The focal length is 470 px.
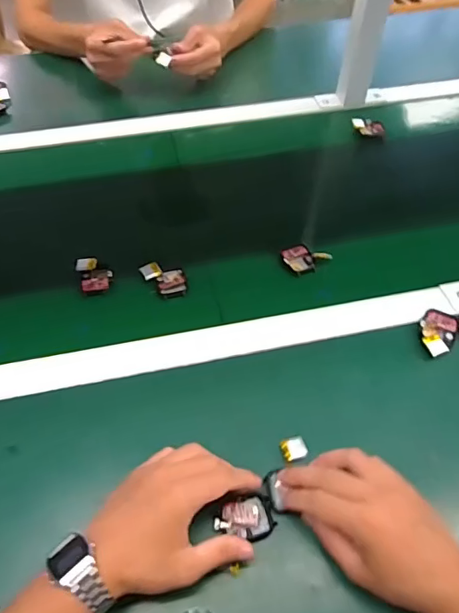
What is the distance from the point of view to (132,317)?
0.55 meters

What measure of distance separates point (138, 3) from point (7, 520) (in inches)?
37.52

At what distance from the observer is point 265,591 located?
0.38 m

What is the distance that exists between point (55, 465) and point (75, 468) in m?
0.02

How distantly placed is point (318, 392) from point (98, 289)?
0.905ft

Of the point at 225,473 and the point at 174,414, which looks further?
the point at 174,414

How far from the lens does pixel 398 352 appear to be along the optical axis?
51.5cm

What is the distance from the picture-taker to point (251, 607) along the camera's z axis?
1.232ft

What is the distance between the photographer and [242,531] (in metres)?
0.40

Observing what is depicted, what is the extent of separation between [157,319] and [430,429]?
0.31 metres

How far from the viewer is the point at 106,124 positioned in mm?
823

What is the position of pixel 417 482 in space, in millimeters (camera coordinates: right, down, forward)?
(182, 170, 467)

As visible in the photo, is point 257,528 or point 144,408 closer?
point 257,528

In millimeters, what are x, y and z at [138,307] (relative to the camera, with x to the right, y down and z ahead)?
(-107, 2, 553)

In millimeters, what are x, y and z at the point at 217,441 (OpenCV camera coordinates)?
(-12, 139, 488)

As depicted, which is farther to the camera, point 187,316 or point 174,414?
point 187,316

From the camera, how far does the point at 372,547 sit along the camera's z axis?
35.0 centimetres

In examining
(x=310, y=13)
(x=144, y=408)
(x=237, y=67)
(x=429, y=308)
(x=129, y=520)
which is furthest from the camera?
(x=310, y=13)

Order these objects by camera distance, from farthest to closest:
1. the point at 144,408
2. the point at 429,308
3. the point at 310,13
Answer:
the point at 310,13 > the point at 429,308 > the point at 144,408

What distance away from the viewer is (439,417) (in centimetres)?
49.0

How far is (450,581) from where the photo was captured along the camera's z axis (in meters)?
0.34

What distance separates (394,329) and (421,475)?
15.0 cm

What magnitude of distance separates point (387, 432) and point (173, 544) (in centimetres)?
24.5
